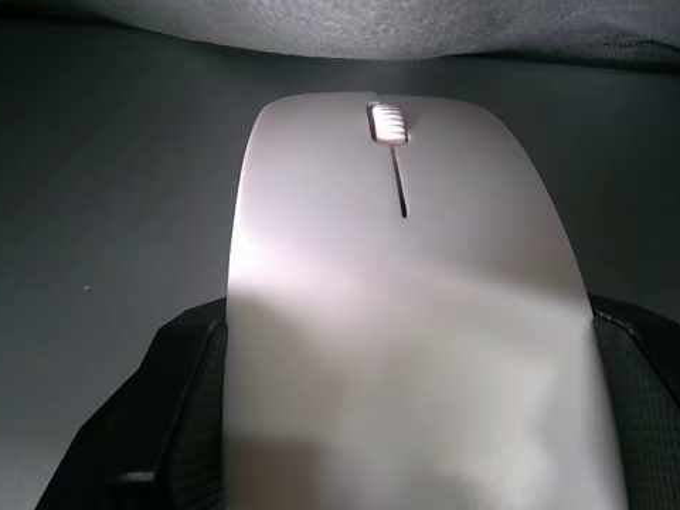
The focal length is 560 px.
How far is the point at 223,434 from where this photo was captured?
2.96 inches

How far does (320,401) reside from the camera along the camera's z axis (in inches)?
2.89

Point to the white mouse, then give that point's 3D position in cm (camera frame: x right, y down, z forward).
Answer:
(400, 289), at (0.8, 0.5, 7.9)

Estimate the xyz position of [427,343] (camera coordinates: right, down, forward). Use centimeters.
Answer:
(1.2, 1.2, 7.7)

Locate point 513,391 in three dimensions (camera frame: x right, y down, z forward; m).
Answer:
(0.024, 0.019, 0.075)

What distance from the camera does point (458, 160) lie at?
0.099m

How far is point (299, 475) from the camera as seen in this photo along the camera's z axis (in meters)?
0.071

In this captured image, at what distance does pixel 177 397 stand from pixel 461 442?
3.7cm

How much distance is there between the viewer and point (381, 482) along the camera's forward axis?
0.072 m

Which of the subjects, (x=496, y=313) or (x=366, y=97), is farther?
(x=366, y=97)

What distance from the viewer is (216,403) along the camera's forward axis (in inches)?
2.92

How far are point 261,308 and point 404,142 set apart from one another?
0.042 meters

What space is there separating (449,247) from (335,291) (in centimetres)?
1.9

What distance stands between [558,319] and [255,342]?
1.69 inches

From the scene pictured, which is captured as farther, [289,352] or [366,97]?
[366,97]

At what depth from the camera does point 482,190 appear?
9.4cm

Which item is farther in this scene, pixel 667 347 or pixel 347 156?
pixel 347 156

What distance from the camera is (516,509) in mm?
72
